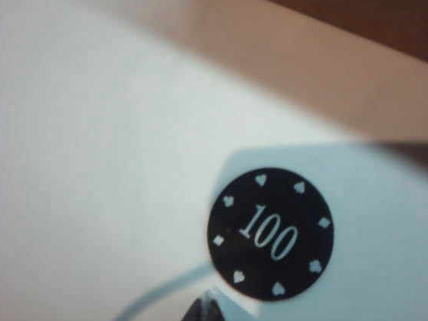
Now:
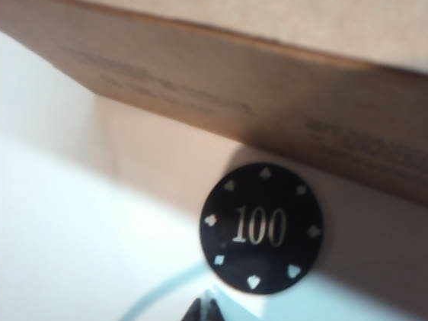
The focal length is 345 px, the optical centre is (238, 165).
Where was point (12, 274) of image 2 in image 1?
[103, 167]
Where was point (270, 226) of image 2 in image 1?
moved
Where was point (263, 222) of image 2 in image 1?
moved
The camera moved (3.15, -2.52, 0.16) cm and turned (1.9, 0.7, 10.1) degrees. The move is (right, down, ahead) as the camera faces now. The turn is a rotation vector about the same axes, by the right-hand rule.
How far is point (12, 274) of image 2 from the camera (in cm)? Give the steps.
In image 1: (103, 167)
Lens distortion: small
Without the rotation = (103, 167) rotated by (-1.9, -0.7, -10.1) degrees = (101, 203)
Disparity in x = 101 - 12 = 89 px
Pixels from centre = 101 - 238 = -137 px
Depth = (focal length × move right - pixels from centre × move ahead) / disparity = (345 × 3.15 - (-137) × 0.16) / 89 = (1086.75 - (-21.92)) / 89 = 1108.67 / 89 = 12.5 cm
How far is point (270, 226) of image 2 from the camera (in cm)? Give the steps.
In image 1: it moved, so can't triangulate
Depth by eye ≈ 9.9 cm
